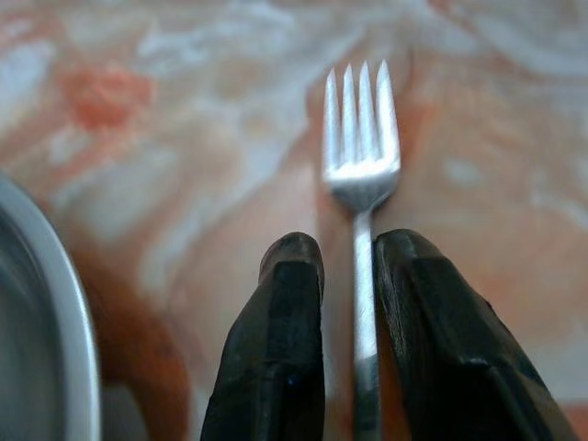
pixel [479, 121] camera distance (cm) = 13.6
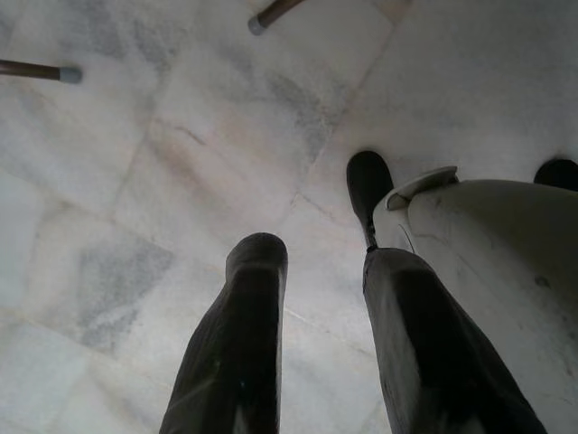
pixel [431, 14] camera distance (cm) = 56.7
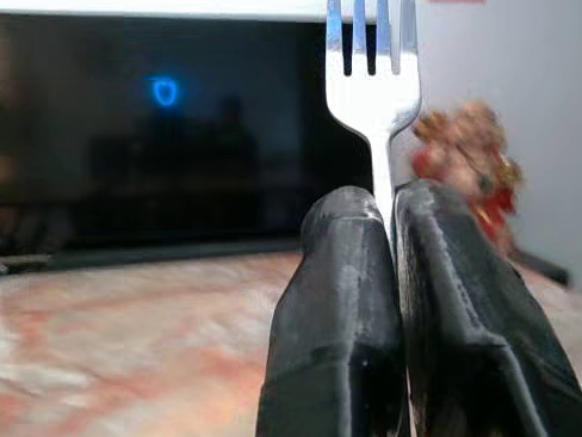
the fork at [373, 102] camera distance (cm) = 11.4
